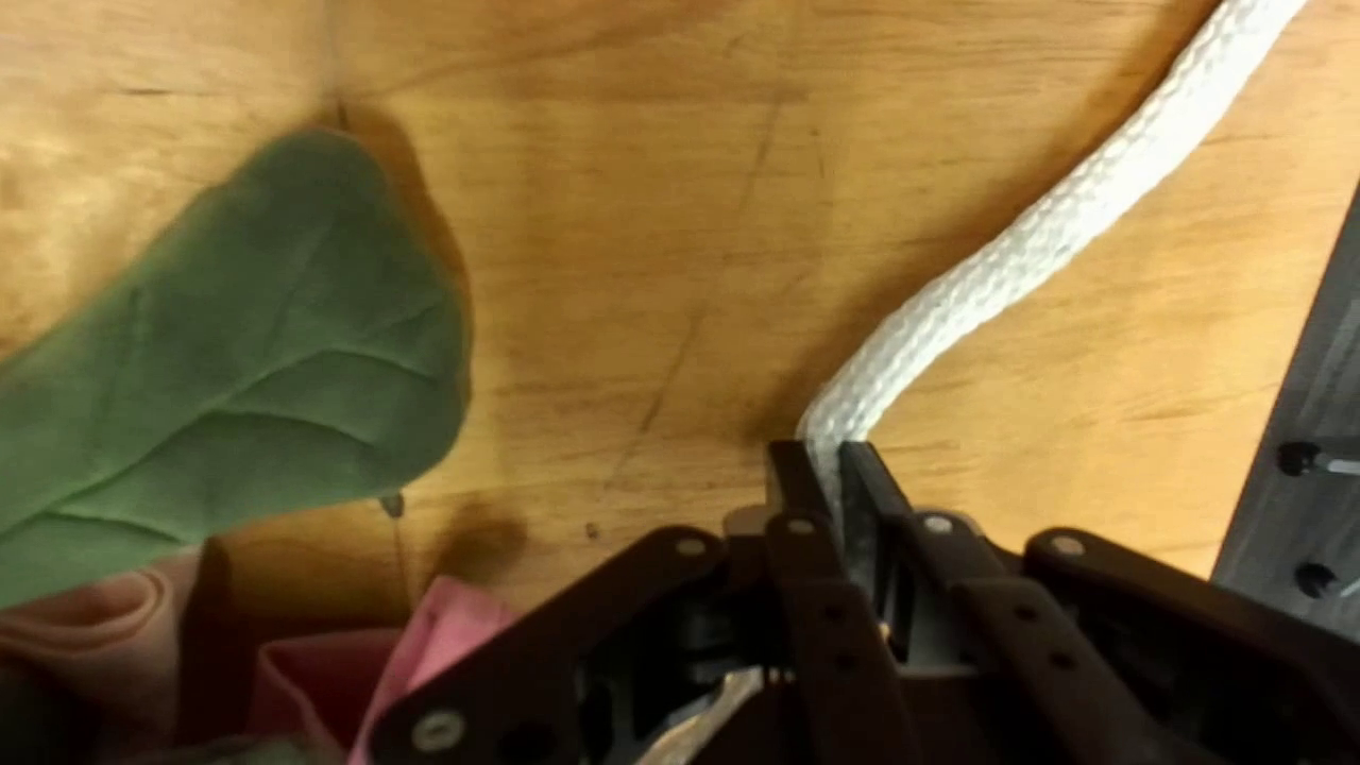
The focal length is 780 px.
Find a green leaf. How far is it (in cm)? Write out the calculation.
Location: (242, 394)
Endpoints: (163, 231), (248, 519)
Apparent span = √((248 - 163)² + (519 - 231)²) = 300 px
True span ≈ 5.1 cm
Distance from the camera = focal length × true span / apparent span = 780 × 5.1 / 300 = 13.3 cm
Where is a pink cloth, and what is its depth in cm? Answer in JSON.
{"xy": [97, 633], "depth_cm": 14.1}
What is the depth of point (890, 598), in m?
0.134
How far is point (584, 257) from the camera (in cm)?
15.3
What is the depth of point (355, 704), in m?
0.166
